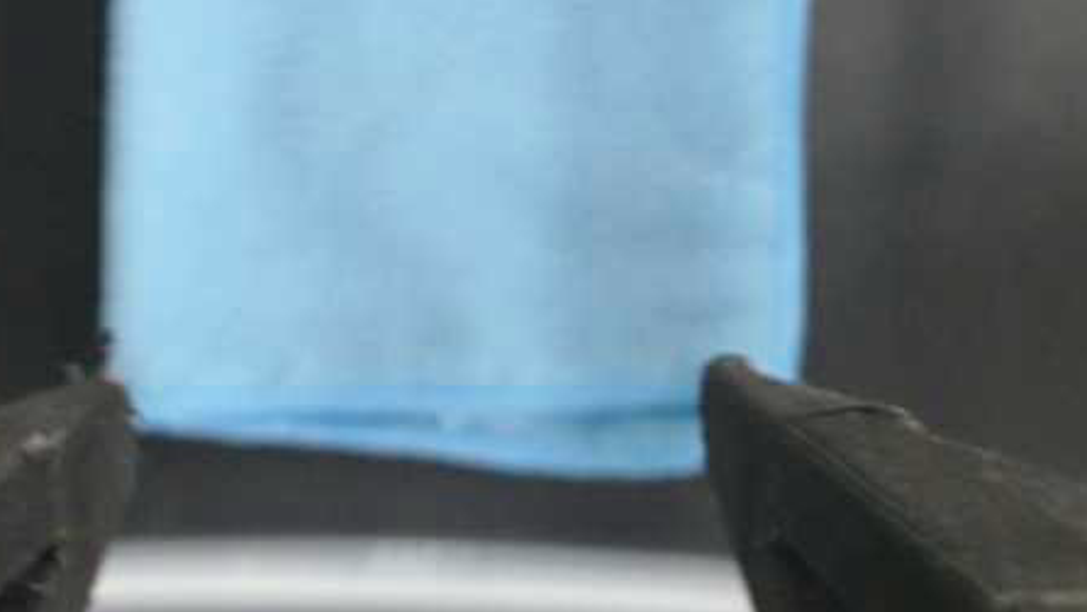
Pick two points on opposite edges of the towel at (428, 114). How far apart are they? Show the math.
Real size: about 14.7 cm
Endpoints: (110, 107), (799, 123)
Size in pixels = sqrt((799 - 110)^2 + (123 - 107)^2) = 689 px
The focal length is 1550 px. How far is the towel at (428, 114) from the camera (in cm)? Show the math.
Distance = focal length * real size / size in pixels = 1550 * 14.7 / 689 = 33.1 cm
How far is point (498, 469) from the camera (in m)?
0.338
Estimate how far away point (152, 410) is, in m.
0.330
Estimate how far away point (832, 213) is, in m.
0.344
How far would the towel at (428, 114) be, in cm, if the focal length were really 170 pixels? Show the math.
Distance = focal length * real size / size in pixels = 170 * 14.7 / 689 = 3.6 cm
